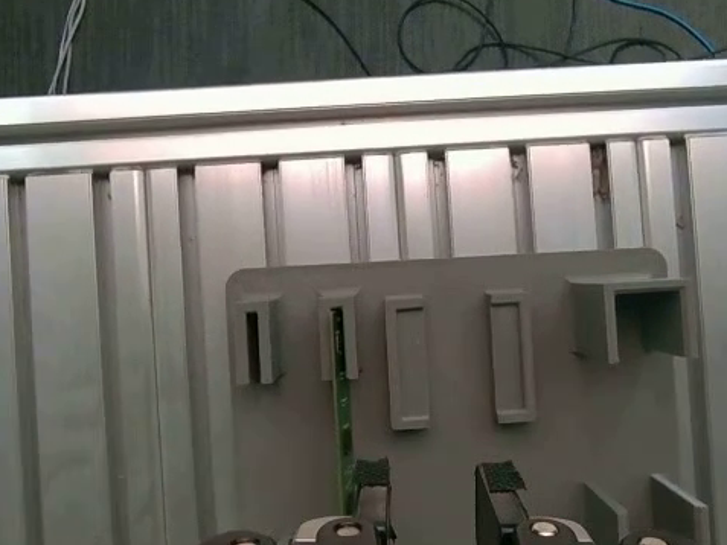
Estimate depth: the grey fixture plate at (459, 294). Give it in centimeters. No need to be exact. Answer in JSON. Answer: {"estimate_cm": 28}
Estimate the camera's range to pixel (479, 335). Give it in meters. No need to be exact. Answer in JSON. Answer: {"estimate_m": 0.28}
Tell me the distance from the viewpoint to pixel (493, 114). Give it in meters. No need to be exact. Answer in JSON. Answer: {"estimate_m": 0.29}
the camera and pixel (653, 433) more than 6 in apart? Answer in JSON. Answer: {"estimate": true}
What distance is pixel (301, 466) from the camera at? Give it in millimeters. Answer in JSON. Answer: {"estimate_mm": 281}
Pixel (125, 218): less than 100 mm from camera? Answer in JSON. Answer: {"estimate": false}
